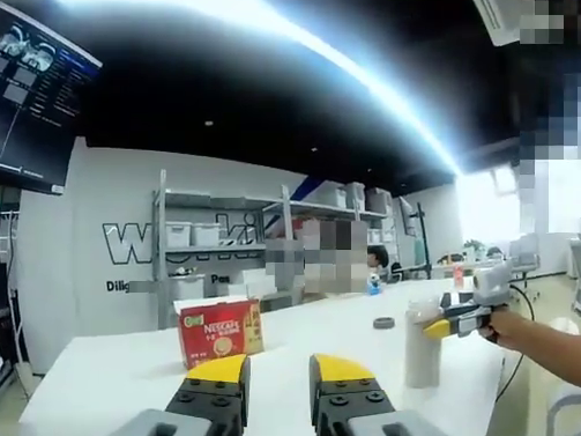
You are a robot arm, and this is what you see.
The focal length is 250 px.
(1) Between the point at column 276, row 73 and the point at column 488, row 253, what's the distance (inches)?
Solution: 148.7 inches
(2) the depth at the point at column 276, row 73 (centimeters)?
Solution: 207.2 centimeters
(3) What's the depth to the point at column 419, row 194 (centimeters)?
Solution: 525.1 centimeters
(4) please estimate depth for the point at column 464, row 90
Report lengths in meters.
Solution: 2.176 meters
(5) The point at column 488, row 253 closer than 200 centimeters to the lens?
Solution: no
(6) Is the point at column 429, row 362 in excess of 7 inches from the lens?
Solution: yes
